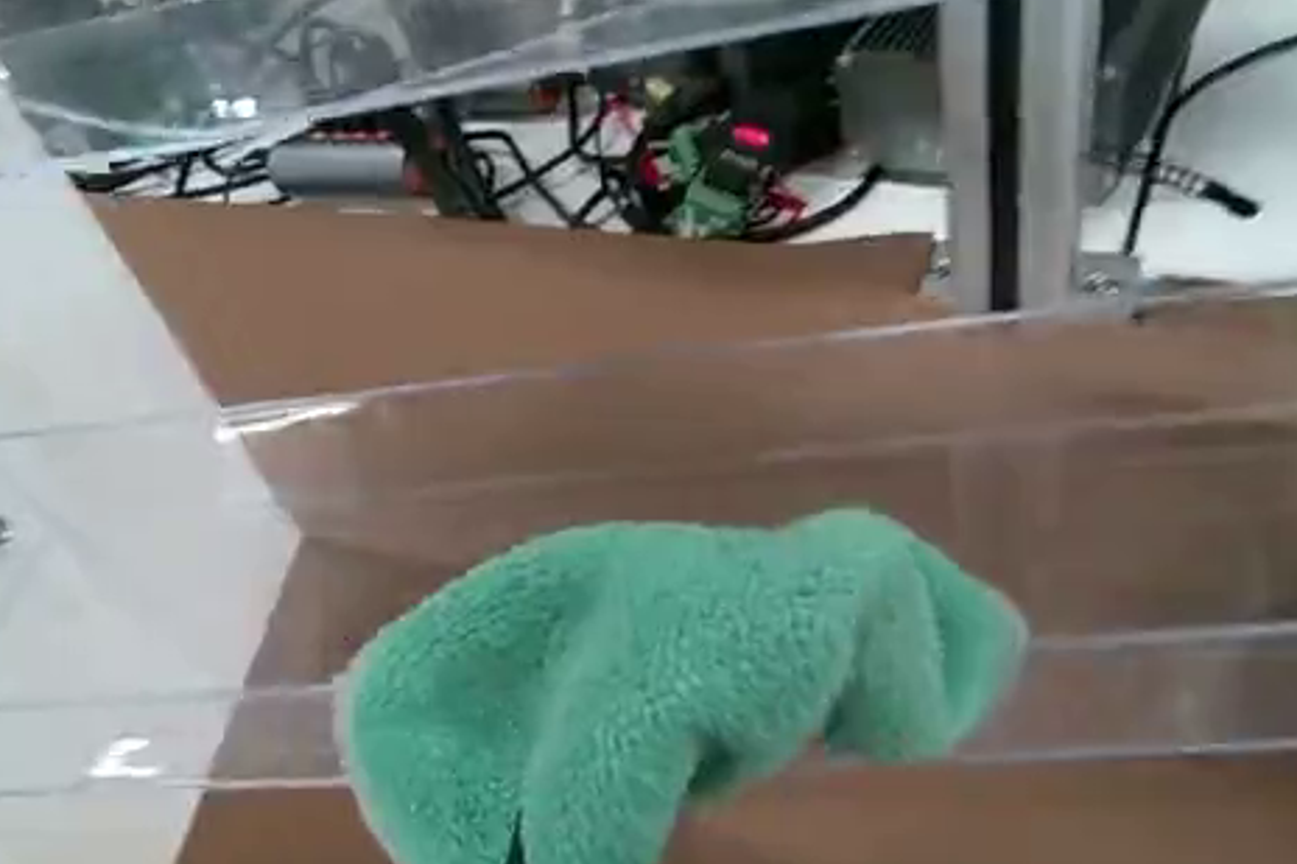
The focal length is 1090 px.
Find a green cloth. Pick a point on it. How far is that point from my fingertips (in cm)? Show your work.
Where the fingertips would meet: at (590, 859), depth ≈ 15.6 cm
Green cloth: at (619, 672), depth ≈ 13.3 cm
Ahead = object depth - fingertip depth = 13.3 - 15.6 = -2.3 cm
Right of the fingertips ≈ 0.5 cm
Down from the fingertips ≈ -3.1 cm
Total distance = sqrt(ahead^2 + right^2 + down^2) = sqrt((-2.3)^2 + 0.5^2 + (-3.1)^2) = 3.9 cm
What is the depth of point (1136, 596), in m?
0.303
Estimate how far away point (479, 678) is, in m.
0.145
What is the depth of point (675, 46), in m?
0.180
